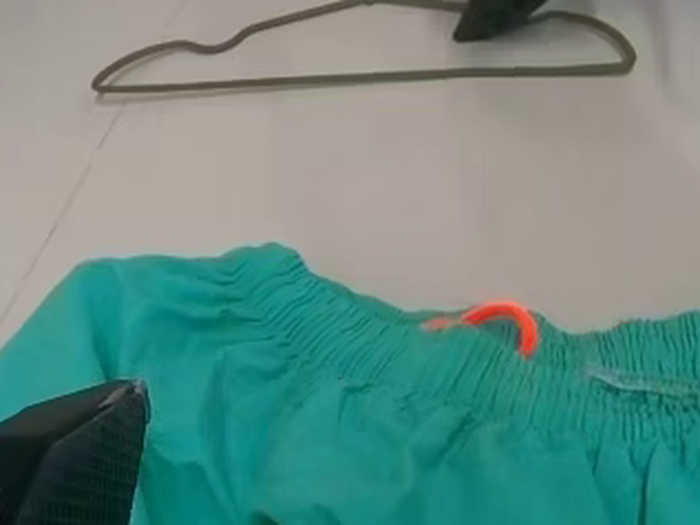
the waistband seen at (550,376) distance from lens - 255 millimeters.
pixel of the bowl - No bowl in view.
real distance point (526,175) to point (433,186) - 39 millimeters.
